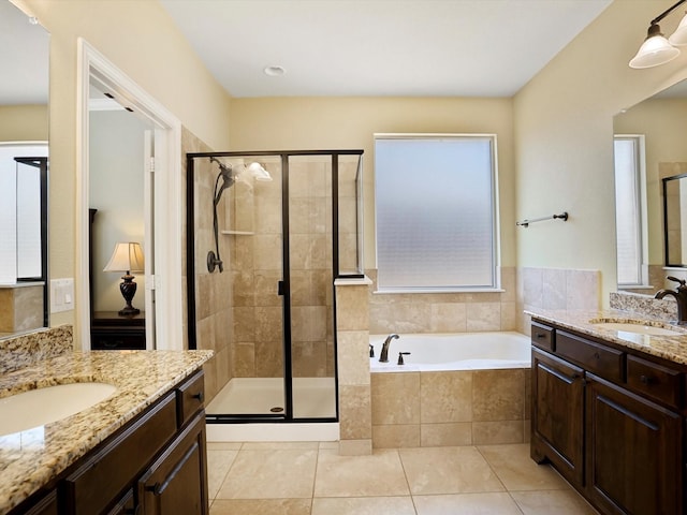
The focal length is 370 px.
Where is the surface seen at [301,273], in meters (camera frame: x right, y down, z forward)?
(-0.31, 0.11, 2.65)

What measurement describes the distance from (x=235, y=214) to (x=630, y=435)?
8.50ft

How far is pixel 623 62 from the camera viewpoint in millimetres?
2201

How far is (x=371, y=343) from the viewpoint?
3.16m

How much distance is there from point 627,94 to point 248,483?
3.14 metres

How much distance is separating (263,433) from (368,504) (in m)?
0.94

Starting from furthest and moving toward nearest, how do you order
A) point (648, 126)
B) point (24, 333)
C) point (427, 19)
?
point (427, 19)
point (648, 126)
point (24, 333)

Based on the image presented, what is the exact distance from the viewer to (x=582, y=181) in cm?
258

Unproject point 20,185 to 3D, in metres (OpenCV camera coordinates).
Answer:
(-1.08, -0.24, 1.23)

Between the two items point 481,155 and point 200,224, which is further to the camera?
point 481,155

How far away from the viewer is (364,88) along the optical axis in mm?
3293

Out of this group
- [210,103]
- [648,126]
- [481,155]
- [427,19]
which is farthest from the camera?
[481,155]

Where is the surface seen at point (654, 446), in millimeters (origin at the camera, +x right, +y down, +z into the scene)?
(1103, 673, 1307)

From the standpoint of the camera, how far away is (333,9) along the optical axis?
7.39 ft

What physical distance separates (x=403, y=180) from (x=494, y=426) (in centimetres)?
219

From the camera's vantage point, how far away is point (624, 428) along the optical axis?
145 centimetres

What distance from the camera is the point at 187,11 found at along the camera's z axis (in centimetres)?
226

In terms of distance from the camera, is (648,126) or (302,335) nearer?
(648,126)

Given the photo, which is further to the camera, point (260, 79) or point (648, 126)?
point (260, 79)

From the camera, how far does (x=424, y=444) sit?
7.86 feet

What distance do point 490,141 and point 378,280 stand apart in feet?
5.69

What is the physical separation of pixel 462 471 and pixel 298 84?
3.14 metres

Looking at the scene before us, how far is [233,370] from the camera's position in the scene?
9.65 ft
